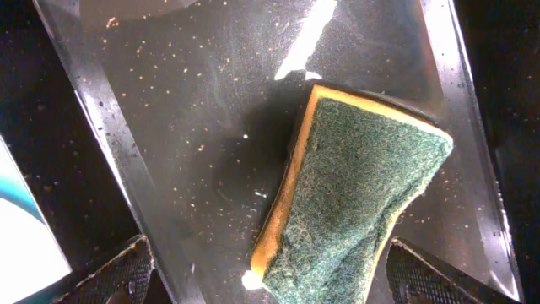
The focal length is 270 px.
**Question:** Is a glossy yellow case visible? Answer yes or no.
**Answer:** No.

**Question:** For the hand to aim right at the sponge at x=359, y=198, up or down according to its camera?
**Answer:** It's up.

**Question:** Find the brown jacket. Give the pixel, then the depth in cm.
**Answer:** There isn't a brown jacket in this view.

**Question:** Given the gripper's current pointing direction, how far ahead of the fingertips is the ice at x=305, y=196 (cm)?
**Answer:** This photo doesn't show any ice.

